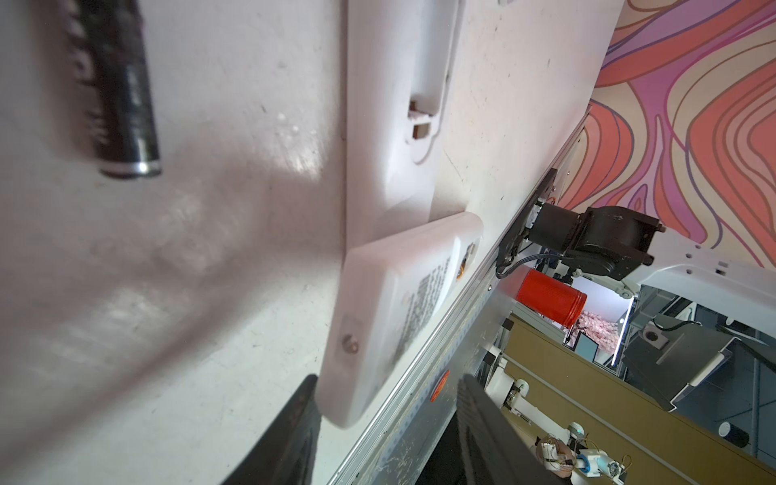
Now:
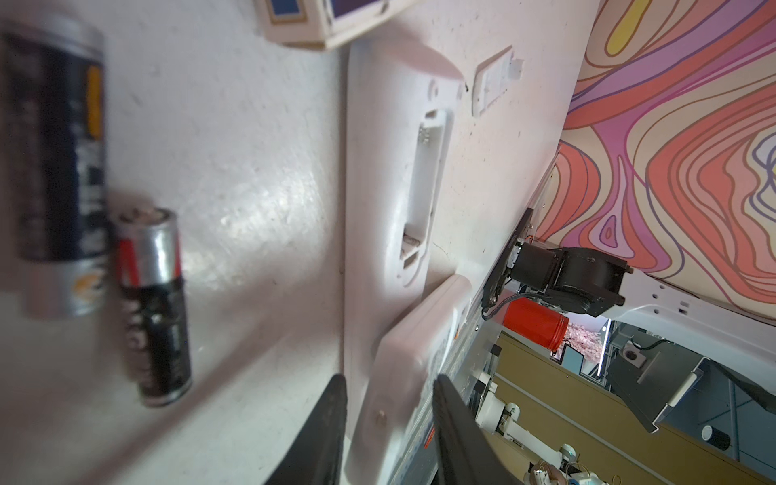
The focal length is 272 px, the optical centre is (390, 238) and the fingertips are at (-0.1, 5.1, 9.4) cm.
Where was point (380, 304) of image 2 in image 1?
[385, 170]
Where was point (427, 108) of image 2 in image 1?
out of view
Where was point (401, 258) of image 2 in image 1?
[410, 118]
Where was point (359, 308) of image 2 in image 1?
[363, 170]
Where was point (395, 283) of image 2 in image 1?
[403, 149]
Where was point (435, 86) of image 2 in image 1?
out of view
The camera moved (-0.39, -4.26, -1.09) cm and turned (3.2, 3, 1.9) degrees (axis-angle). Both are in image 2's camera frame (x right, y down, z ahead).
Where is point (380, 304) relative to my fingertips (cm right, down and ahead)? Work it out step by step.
In image 1: (385, 170)
Lens distortion: small
With the camera's turn undone = (385, 170) rotated by (-3.2, -3, -1.9) degrees = (369, 186)
Shift in y = 186 − 304 = -118 px
Pixels from centre = 186 − 238 = -52 px
Depth = (focal length × move down − pixels from centre × move ahead) ÷ shift = (272 × (-4.26) − (-52) × (-1.09)) ÷ (-118) = (-1158.72 − 56.68) ÷ (-118) = -1215.4 ÷ (-118) = 10.3 cm
Right of the camera ≈ -0.4 cm
Down from the camera ≈ 2.3 cm
Offset = (right, down, depth) − fingertips = (-0.4, 2.3, 10.3) − (-0.1, 5.1, 9.4) = (-0.3, -2.8, 0.9) cm
Is that point where the fingertips would close? no
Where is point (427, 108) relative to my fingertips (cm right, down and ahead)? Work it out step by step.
In image 1: out of view, so can't triangulate
Estimated depth ≈ 8.3 cm
Right of the camera ≈ 1.1 cm
Down from the camera ≈ -3.7 cm
Offset = (right, down, depth) − fingertips = (1.1, -3.7, 8.3) − (-0.1, 5.1, 9.4) = (1.2, -8.8, -1.1) cm
Is that point where the fingertips would close? no
